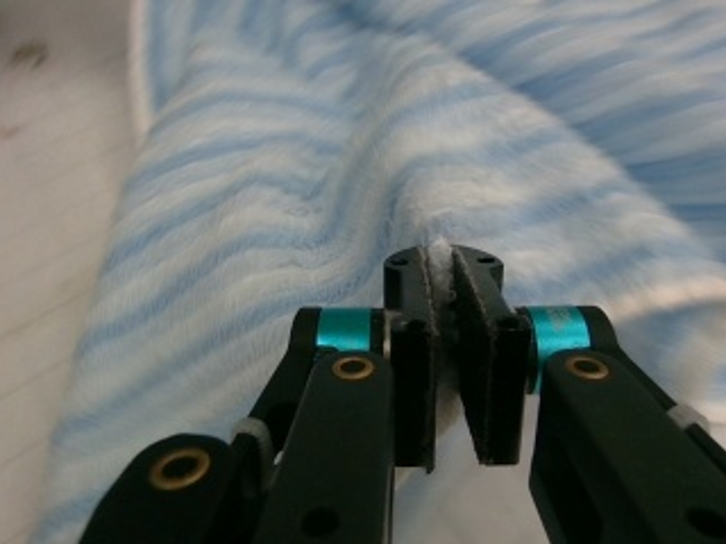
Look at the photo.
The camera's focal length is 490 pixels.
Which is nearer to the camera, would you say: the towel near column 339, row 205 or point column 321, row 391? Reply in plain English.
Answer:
Pretty sure it's point column 321, row 391.
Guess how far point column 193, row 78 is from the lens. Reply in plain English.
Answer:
Approximately 0.224 m.
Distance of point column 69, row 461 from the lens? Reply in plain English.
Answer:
Somewhere near 0.126 m.
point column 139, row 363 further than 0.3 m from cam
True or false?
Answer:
False
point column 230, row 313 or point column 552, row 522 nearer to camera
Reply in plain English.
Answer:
Point column 552, row 522 is nearer the lens.
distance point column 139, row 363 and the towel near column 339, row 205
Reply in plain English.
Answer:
About 0.084 m, straight-line.
